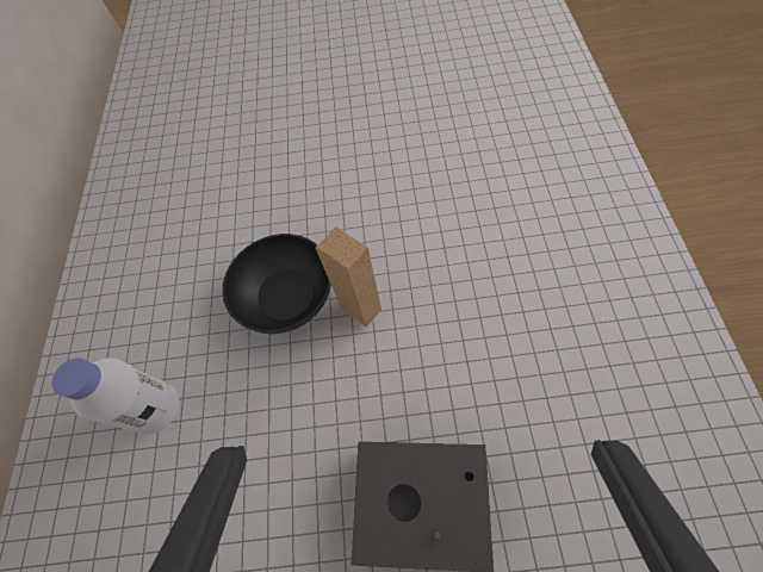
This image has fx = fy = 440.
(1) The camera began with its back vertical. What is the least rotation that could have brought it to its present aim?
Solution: 63 degrees.
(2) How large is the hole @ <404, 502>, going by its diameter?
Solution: 1 in.
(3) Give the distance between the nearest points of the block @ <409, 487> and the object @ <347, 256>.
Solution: 5 in.
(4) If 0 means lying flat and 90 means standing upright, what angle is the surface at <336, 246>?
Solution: 0 degrees.
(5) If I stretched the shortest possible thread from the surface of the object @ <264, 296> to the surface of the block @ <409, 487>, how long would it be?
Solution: 5 in.
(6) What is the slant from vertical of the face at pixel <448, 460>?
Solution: 90 degrees.
